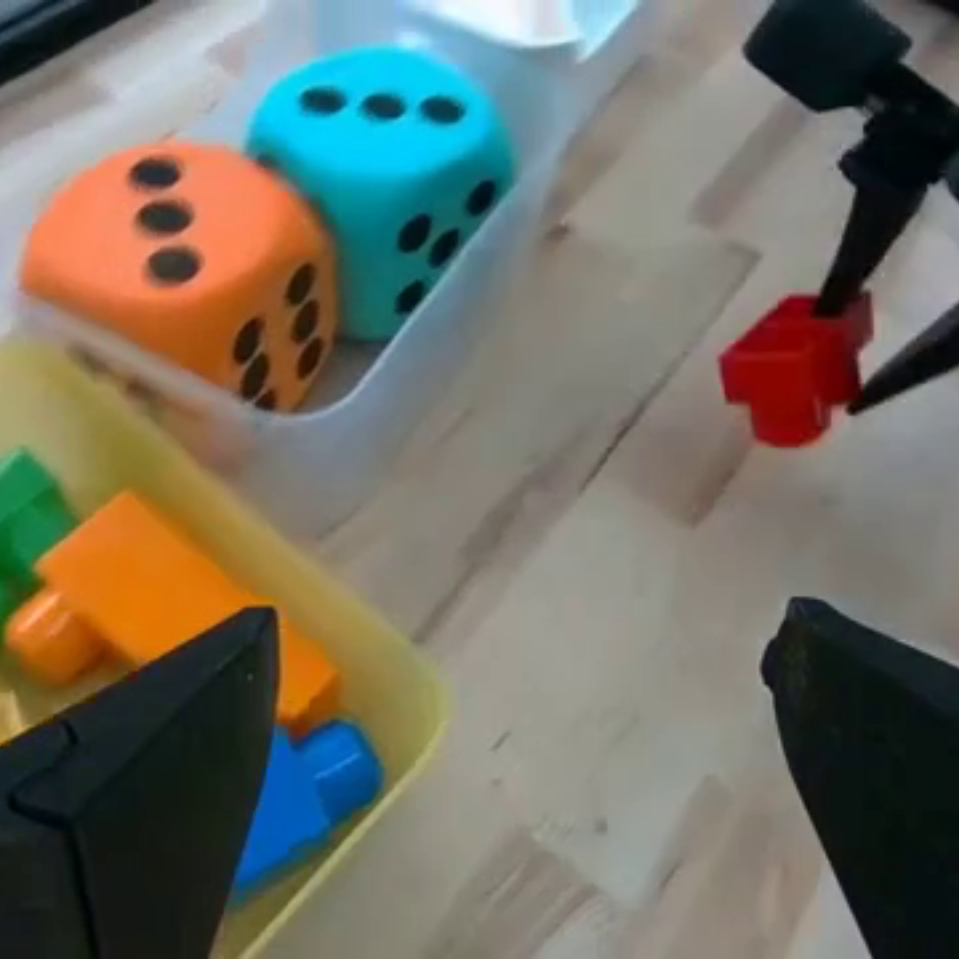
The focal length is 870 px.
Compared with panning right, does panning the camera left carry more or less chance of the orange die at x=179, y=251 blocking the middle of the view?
more
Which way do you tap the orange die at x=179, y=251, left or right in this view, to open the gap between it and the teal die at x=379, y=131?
left
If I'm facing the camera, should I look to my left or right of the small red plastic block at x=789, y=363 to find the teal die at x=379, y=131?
right
